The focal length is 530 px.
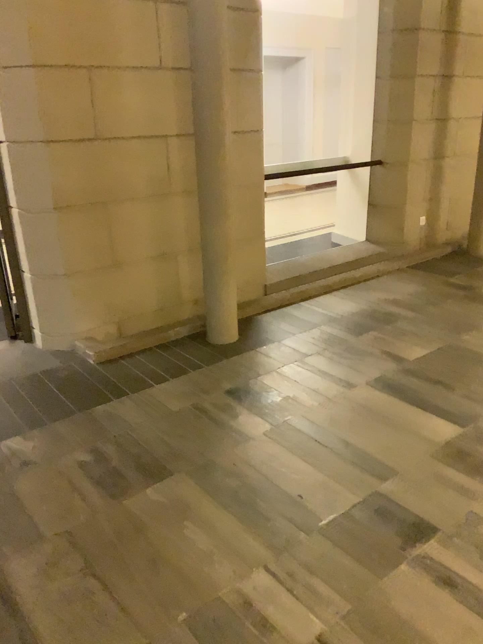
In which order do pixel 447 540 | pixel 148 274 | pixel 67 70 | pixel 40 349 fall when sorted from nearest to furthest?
1. pixel 447 540
2. pixel 67 70
3. pixel 40 349
4. pixel 148 274

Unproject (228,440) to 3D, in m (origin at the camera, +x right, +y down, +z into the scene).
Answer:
(-0.05, 0.59, 2.52)

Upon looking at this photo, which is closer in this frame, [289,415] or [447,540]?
[447,540]

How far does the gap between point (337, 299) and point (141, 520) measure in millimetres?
2742

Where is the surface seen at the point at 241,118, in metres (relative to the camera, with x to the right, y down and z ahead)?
(0.01, -1.44, 3.91)

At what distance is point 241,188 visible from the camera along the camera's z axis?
406cm

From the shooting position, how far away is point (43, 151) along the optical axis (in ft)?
10.2

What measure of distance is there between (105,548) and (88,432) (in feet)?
2.60

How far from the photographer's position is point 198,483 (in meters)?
2.23

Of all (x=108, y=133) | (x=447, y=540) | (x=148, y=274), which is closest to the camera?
(x=447, y=540)

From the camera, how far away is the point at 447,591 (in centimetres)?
169

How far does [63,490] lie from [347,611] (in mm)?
1207

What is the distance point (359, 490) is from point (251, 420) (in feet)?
2.28

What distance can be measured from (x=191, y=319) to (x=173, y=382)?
90cm

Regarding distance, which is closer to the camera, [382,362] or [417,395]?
[417,395]

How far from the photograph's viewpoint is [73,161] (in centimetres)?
322

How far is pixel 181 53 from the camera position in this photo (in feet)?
11.5

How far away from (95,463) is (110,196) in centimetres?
179

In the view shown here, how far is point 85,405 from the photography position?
9.34ft

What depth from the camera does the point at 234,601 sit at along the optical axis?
1685mm

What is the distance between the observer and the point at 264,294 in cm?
431

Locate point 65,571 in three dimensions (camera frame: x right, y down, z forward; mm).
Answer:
(-595, 870, 1811)
